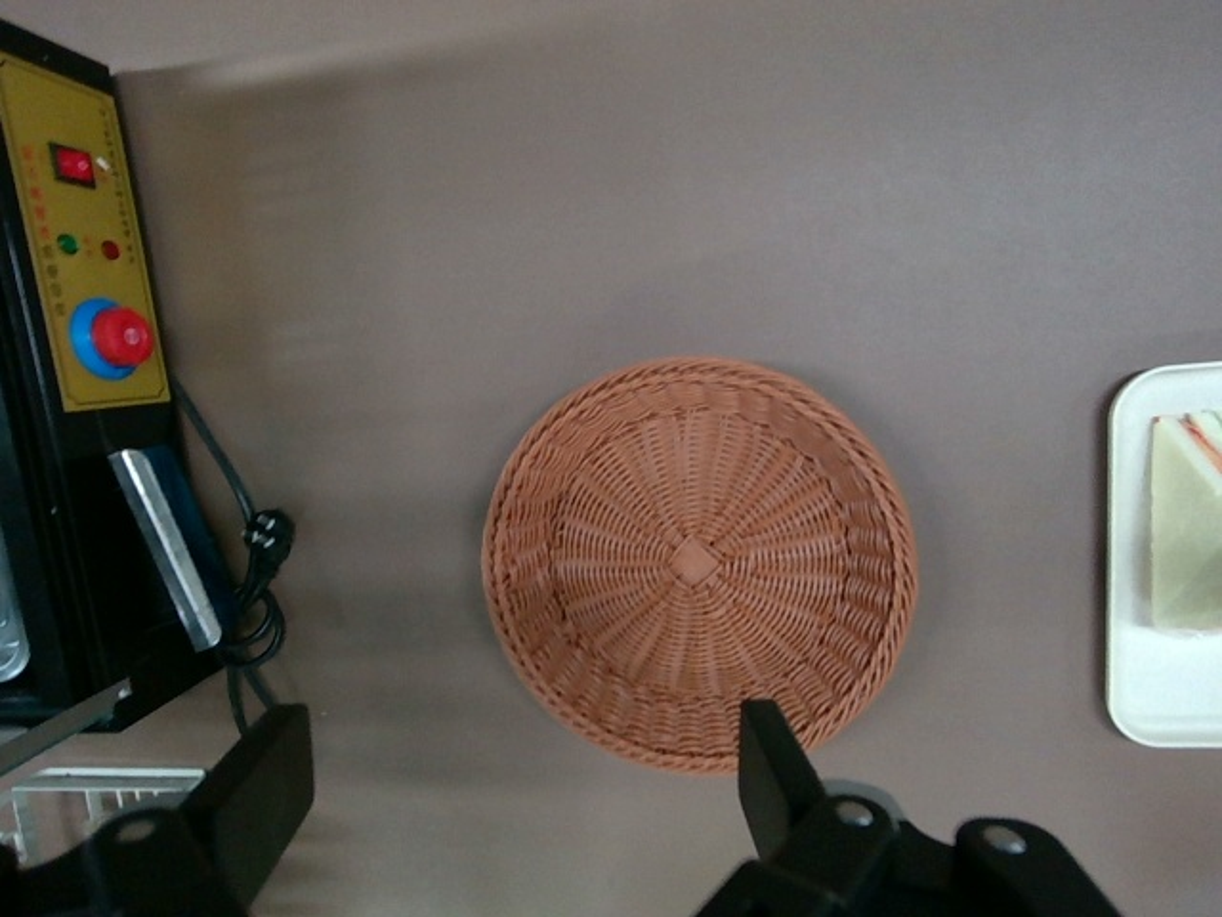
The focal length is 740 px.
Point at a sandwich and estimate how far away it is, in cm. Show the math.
Location: (1188, 554)
Edges: (1185, 415), (1185, 629)
Apparent size = 629 - 415 = 214 px
Real size ≈ 14.6 cm
Depth = focal length × real size / apparent size = 740 × 14.6 / 214 = 50.5 cm
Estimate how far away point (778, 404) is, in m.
0.486
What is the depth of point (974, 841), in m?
0.097
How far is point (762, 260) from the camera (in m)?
0.512
